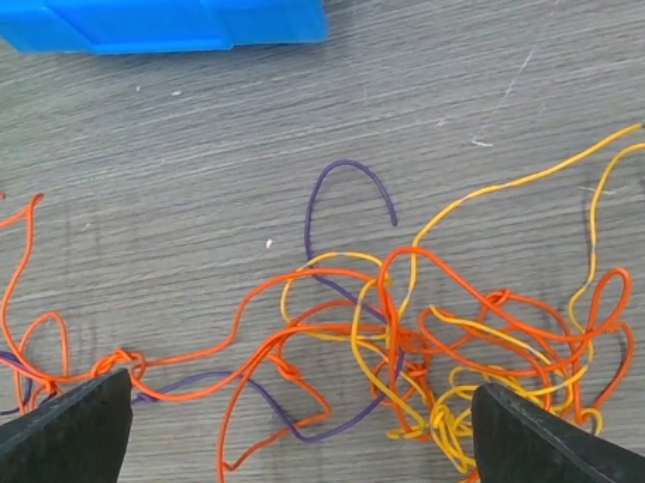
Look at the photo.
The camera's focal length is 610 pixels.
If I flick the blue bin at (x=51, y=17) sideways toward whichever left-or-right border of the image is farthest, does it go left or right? right
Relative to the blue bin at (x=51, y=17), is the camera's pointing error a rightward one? yes
